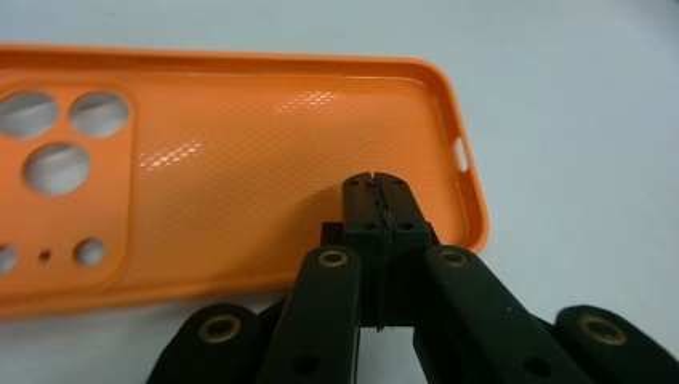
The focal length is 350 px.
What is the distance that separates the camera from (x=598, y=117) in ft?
0.522

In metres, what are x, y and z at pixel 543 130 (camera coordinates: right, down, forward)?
(0.088, -0.027, 0.149)

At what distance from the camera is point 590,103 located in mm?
163

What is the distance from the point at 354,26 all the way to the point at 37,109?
122 mm

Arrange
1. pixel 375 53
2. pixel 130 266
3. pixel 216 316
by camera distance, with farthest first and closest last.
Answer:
1. pixel 375 53
2. pixel 130 266
3. pixel 216 316

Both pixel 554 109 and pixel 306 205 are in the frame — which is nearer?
pixel 306 205

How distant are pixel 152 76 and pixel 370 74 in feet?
0.245

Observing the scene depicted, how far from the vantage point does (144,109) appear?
10.3 cm

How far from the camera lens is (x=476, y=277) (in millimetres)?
64

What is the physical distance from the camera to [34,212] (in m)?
0.086

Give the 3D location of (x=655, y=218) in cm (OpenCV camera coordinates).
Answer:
(12.6, 1.0, 13.8)

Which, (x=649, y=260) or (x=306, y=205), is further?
(x=649, y=260)

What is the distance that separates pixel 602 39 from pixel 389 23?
0.123 m

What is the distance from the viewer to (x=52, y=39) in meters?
0.125

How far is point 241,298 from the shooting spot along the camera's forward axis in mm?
91

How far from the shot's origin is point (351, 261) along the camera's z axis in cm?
6.7

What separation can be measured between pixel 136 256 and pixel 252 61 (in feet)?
0.229
